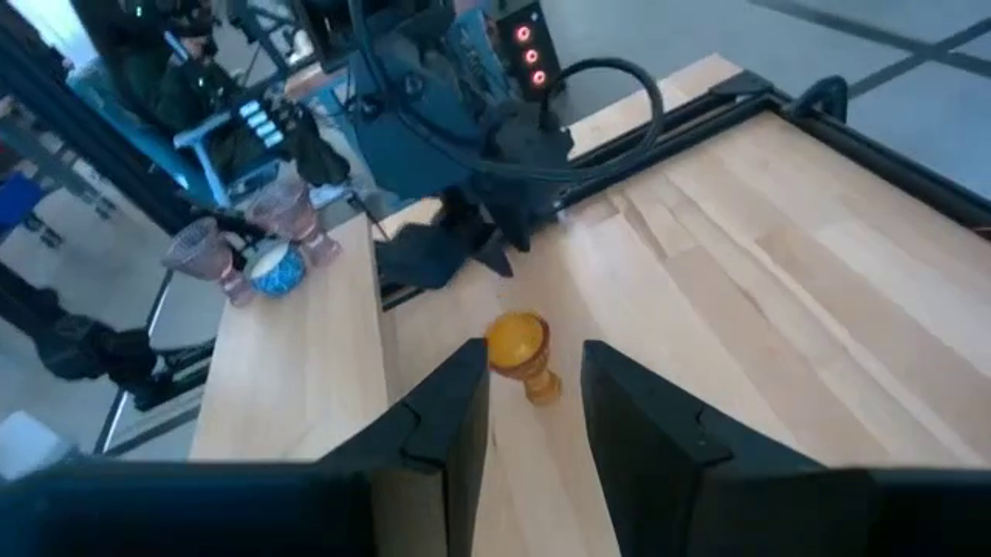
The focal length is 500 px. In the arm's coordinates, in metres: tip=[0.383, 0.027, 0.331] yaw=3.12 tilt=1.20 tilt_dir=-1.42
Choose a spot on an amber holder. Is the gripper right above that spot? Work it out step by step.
Amber holder: at (521, 348)
Where the gripper would land: below the picture
Gap right in the picture ≈ -0.098 m
Gap up in the picture ≈ 0.216 m
Picture right, in the arm's axes = (cos(yaw), sin(yaw)) = (cos(3.12), sin(3.12)) = (-1.000, 0.022)
Picture up, in the arm's axes = (-sin(yaw), cos(yaw)) = (-0.022, -1.000)
Move = gap right × picture right + gap up × picture up = -0.098 × (-1.000, 0.022) + 0.216 × (-0.022, -1.000) = (0.093, -0.218) m
Goal = tip + move = (0.383, 0.027) + (0.093, -0.218) = (0.476, -0.191) m
Distance to move = √(0.093² + (-0.218)²) = 0.237 m
Lined up (within 0.02 m)? 0.237 ≥ 0.02, so no
